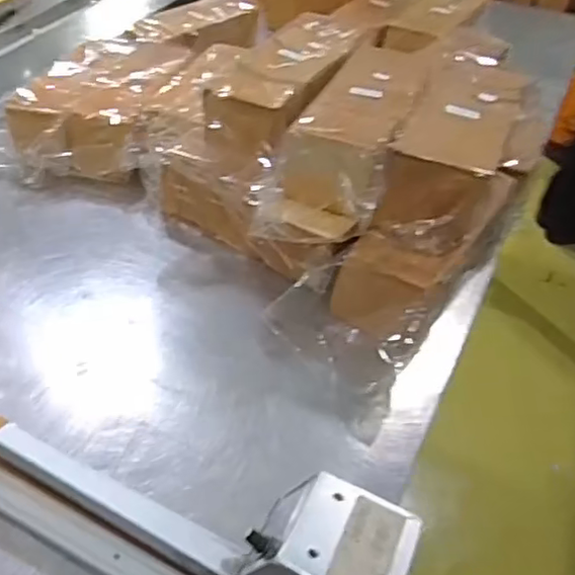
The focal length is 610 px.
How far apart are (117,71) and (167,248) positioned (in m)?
0.454

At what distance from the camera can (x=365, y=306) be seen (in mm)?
927

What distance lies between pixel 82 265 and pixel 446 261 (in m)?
0.560

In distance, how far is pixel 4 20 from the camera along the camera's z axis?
161.1cm

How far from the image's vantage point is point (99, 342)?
2.942ft

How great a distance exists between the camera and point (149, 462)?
732mm

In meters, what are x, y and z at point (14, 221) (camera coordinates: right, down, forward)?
(-0.509, -0.126, 1.062)

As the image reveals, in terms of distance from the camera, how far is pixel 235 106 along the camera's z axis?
0.995 metres

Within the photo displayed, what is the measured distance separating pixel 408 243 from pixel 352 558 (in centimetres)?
52.0

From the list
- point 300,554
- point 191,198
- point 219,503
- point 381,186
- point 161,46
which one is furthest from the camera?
point 161,46

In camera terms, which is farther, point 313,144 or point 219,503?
point 313,144

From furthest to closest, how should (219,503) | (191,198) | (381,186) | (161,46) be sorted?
(161,46) → (191,198) → (381,186) → (219,503)

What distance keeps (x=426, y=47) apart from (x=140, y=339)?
956mm

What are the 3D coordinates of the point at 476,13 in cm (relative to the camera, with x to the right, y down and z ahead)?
(41.9, -65.7, 172.9)

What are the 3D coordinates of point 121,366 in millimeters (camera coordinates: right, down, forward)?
(-248, 117, 868)

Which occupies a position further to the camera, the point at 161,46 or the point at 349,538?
the point at 161,46

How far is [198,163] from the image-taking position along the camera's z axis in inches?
39.58

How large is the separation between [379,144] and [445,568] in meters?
1.263

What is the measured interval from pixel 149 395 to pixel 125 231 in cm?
36.6

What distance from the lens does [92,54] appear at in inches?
51.25

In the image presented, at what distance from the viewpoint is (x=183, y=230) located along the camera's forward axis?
1093 mm

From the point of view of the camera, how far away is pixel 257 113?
98.2 centimetres

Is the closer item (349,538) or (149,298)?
(349,538)
